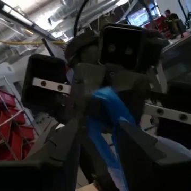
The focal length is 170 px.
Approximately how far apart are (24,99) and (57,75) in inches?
1.81

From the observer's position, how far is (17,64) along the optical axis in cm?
496.6

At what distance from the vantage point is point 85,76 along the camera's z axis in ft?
0.545

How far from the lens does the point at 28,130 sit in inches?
112.14

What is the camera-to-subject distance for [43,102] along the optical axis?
0.192 meters

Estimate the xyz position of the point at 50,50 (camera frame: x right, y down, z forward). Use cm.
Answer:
(-25.4, -25.3, 95.5)

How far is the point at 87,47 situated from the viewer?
210 mm

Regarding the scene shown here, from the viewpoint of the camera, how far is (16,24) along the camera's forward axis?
8.408 ft

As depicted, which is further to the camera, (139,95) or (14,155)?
(14,155)

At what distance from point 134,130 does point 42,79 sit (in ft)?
0.438

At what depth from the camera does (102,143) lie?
118 mm

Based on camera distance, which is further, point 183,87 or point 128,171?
point 183,87

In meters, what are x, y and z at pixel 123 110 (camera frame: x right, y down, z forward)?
(0.018, 0.010, 0.112)

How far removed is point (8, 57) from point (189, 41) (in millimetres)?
4842

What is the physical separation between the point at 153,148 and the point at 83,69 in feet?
0.385

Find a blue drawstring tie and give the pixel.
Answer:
(105, 113)

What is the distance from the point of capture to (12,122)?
246.5cm

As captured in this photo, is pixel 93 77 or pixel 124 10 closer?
pixel 93 77
